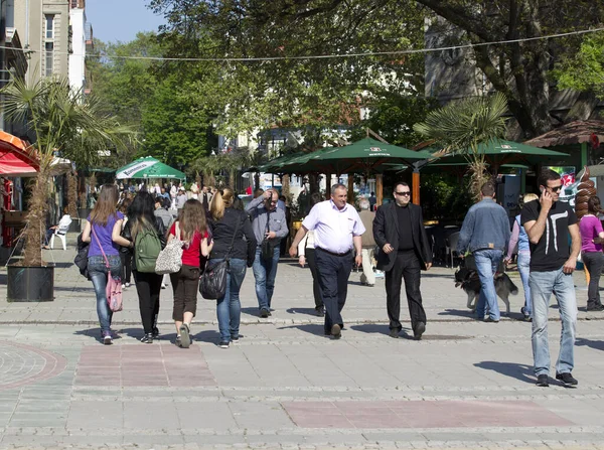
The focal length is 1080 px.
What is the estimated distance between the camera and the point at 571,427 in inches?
293

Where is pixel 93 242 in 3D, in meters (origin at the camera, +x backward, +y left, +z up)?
(-11.44, 2.22, -0.18)

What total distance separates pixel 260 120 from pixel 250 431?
38.1m

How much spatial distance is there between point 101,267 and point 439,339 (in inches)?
151

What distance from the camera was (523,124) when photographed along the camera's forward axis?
27.8m

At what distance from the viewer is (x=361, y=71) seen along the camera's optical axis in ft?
116

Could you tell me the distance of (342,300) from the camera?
39.7ft

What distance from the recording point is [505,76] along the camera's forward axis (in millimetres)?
31141

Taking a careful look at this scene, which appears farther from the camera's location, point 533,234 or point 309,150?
point 309,150

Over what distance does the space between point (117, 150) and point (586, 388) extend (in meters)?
10.7

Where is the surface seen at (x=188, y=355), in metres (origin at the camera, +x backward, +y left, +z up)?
(-10.62, 1.12, -1.29)

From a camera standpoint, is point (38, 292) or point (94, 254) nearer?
point (94, 254)

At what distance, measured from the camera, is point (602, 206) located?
22.1 meters

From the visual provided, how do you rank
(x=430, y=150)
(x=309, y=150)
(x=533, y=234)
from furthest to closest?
1. (x=309, y=150)
2. (x=430, y=150)
3. (x=533, y=234)

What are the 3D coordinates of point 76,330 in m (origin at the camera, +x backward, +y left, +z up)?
(-12.48, 2.62, -1.23)

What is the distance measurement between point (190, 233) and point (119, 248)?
2.86ft

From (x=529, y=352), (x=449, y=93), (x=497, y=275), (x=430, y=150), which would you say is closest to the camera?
(x=529, y=352)

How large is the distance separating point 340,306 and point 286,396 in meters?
3.60

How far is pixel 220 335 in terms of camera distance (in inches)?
449

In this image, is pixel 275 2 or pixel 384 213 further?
pixel 275 2

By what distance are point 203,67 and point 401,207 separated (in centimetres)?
1984

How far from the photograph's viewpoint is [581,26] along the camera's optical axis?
2744 cm

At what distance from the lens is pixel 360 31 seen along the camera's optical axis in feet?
105
